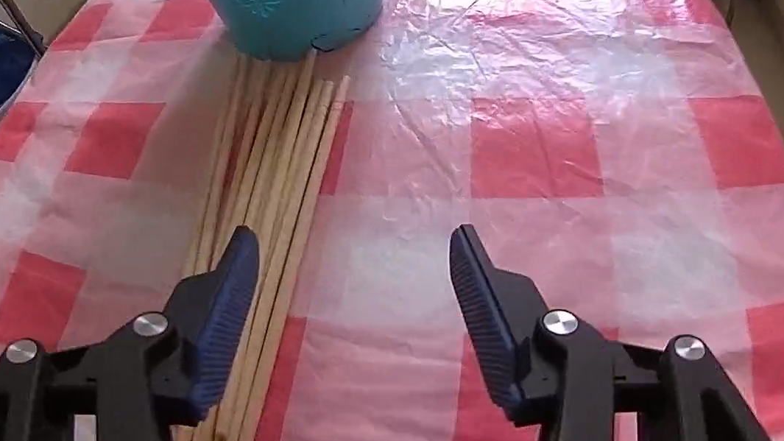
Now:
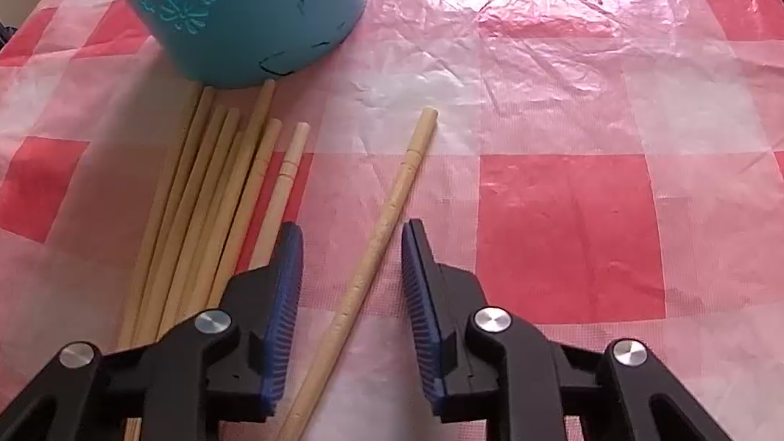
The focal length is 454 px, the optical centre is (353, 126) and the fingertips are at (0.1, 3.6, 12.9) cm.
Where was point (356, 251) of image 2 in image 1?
[388, 159]
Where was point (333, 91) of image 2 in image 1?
[364, 61]
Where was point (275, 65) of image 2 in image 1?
[322, 42]
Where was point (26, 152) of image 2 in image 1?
[102, 114]
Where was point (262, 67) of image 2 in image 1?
[312, 44]
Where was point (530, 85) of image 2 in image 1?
[504, 55]
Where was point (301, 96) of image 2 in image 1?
[339, 64]
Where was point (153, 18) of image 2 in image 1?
[231, 5]
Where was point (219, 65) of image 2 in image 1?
[280, 42]
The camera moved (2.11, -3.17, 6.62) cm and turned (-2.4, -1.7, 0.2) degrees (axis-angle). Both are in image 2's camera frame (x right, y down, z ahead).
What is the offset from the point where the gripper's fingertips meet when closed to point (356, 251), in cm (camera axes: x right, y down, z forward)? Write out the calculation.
Match in image 1: (388, 159)
Lens distortion: small
Without the rotation = (388, 159) rotated by (2.4, 1.7, -0.2) degrees = (402, 140)
Parallax in y = 140 - 251 = -111 px
Pixels from centre = 140 - 126 = 14 px
Depth = (focal length * move down - pixels from centre * move ahead) / parallax = (454 * (-3.17) - 14 * 6.62) / (-111) = (-1439.18 - 92.68) / (-111) = -1531.86 / (-111) = 13.8 cm
Right of the camera = (x - centre x) * depth / focal length = (356 - 353) * 13.8 / 454 = 0.1 cm
Down from the camera = (y - centre y) * depth / focal length = (251 - 126) * 13.8 / 454 = 3.8 cm
From the fingertips = (right, down, depth) - fingertips = (0.1, 3.8, 13.8) - (0.1, 3.6, 12.9) = (0.0, 0.2, 0.9) cm
Between the fingers? maybe
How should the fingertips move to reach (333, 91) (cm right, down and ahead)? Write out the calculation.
Match in image 1: (364, 61)
Lens distortion: small
Without the rotation = (364, 61) rotated by (2.4, 1.7, -0.2) degrees = (377, 41)
Parallax in y = 41 - 91 = -50 px
Pixels from centre = 41 - 126 = -85 px
Depth = (focal length * move down - pixels from centre * move ahead) / parallax = (454 * (-3.17) - (-85) * 6.62) / (-50) = (-1439.18 - (-562.7)) / (-50) = -876.48 / (-50) = 17.5 cm
Right of the camera = (x - centre x) * depth / focal length = (333 - 353) * 17.5 / 454 = -0.8 cm
Down from the camera = (y - centre y) * depth / focal length = (91 - 126) * 17.5 / 454 = -1.3 cm
From the fingertips = (right, down, depth) - fingertips = (-0.8, -1.3, 17.5) - (0.1, 3.6, 12.9) = (-0.9, -4.9, 4.6) cm
Between the fingers? no
